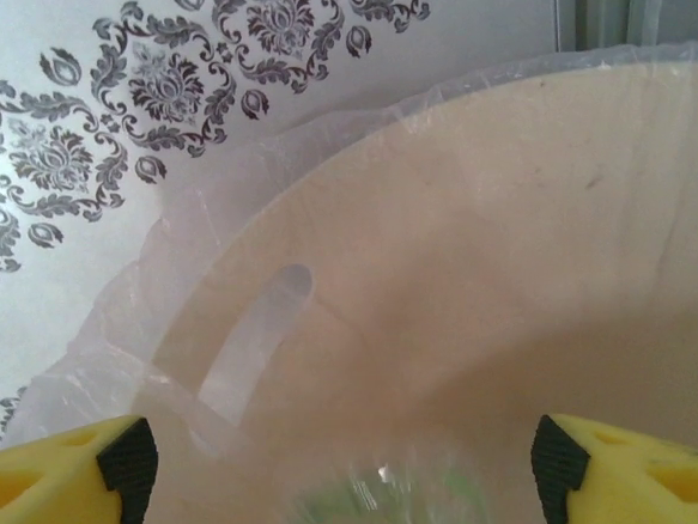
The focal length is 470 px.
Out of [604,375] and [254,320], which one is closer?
[254,320]

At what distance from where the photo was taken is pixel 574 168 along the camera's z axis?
19.3 centimetres

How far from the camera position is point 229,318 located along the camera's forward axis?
0.19 meters

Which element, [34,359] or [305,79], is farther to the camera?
[34,359]

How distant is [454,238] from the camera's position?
0.23 meters

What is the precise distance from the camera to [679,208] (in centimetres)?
18.7

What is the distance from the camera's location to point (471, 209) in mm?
214

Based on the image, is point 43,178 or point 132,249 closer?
point 43,178

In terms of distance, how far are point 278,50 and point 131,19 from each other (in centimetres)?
6.3

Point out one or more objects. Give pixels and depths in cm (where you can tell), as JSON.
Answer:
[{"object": "blurred green-labelled bottle", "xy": [378, 507]}, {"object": "lined bin", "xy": [498, 243], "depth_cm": 23.1}]

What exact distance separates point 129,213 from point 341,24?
13.9cm

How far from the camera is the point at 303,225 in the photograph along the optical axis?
0.644ft

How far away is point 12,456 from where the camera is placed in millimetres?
72

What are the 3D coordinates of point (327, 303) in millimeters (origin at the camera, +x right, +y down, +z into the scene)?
(-10, 20, 225)

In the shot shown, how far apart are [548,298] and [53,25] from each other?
0.853ft

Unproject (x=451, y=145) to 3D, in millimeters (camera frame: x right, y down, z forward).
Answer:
(42, -47, 191)

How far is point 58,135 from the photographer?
0.657 feet

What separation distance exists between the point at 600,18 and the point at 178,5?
0.21 m
